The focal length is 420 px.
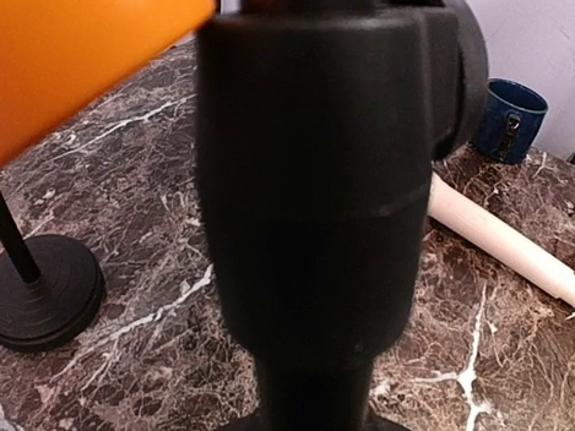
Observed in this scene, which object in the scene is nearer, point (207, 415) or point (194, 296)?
point (207, 415)

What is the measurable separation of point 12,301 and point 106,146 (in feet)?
0.79

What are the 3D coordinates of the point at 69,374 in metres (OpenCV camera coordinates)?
(-0.154, 0.113, 0.256)

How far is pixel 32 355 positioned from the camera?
261 millimetres

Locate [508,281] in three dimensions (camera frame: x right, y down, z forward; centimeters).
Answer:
(20.2, 6.2, 34.8)

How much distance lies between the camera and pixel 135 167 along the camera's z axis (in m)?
0.43

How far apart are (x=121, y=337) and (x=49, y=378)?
64mm

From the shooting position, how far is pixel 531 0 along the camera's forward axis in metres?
0.49

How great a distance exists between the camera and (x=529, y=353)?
291mm

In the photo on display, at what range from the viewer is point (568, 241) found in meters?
0.39

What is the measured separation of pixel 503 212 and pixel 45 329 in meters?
0.45

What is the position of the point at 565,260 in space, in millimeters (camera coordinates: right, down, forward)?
(290, 50, 373)

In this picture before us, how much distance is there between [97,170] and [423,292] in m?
0.35

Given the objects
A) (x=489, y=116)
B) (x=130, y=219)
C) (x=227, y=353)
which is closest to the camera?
(x=227, y=353)

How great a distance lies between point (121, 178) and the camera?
1.371ft

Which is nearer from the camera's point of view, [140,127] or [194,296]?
[194,296]

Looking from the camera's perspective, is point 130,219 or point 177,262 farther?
point 130,219

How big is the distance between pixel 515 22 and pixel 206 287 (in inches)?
22.38

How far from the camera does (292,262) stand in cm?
4.0

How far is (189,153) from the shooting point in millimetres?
459

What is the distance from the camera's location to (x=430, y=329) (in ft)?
1.01

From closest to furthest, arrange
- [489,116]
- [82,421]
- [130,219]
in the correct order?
[82,421]
[130,219]
[489,116]

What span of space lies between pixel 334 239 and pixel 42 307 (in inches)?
11.99
